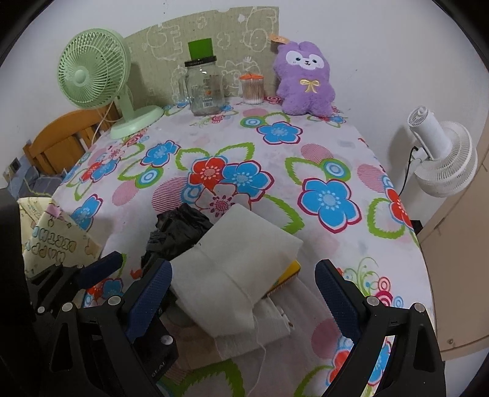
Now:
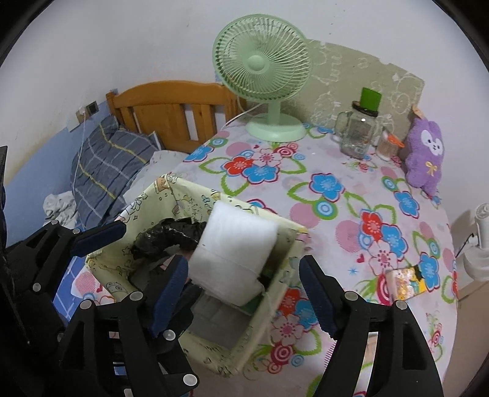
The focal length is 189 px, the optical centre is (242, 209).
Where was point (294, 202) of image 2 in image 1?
[121, 182]
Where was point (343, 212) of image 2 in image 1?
[169, 172]
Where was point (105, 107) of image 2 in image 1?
[25, 160]
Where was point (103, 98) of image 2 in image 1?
[22, 153]
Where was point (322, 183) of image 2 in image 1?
[156, 153]
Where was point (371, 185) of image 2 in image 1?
[221, 132]
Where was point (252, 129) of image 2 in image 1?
[112, 133]
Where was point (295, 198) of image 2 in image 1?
[122, 179]
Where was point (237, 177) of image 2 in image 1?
[86, 182]
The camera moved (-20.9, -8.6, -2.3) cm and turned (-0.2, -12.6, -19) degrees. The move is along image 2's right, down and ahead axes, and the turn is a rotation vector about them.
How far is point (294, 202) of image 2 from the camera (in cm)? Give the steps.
Same point in image 1: (121, 182)
Lens distortion: too large to triangulate
Depth ≈ 32.8 cm
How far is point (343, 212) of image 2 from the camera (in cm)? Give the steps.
Same point in image 1: (169, 172)
Lens distortion: too large to triangulate
Depth ≈ 30.7 cm
